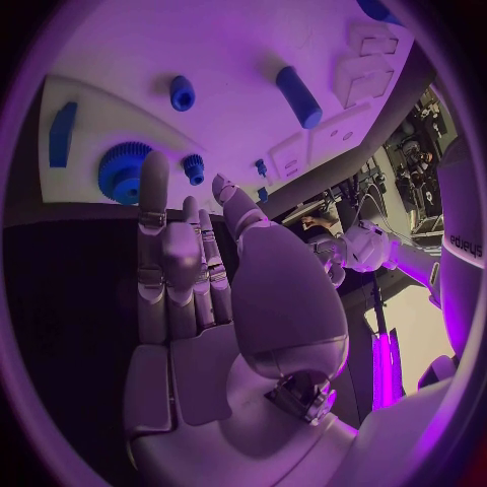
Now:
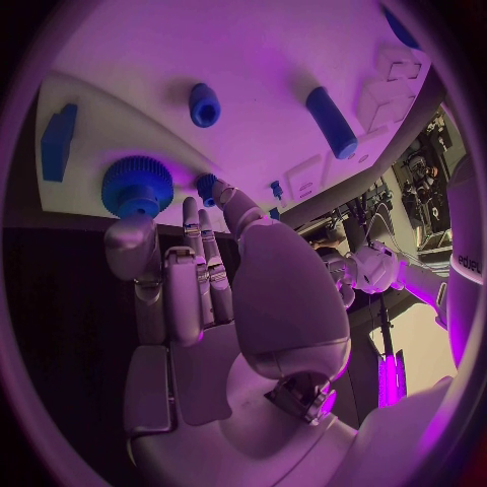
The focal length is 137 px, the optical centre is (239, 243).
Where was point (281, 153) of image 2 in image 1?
[261, 131]
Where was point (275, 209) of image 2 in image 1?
[263, 189]
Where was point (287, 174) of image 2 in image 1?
[270, 152]
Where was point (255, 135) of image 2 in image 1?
[232, 115]
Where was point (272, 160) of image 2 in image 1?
[253, 139]
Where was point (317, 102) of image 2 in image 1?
[285, 81]
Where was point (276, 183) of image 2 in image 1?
[260, 161]
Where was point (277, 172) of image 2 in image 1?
[260, 151]
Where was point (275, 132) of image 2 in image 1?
[251, 111]
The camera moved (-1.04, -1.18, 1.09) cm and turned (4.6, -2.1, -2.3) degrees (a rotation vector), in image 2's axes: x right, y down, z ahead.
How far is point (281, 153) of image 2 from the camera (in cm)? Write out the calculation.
Match in image 1: (261, 131)
Lens distortion: too large to triangulate
Depth: about 12.2 cm
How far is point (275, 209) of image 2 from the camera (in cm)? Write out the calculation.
Match in image 1: (263, 189)
Lens distortion: too large to triangulate
Depth: about 27.4 cm
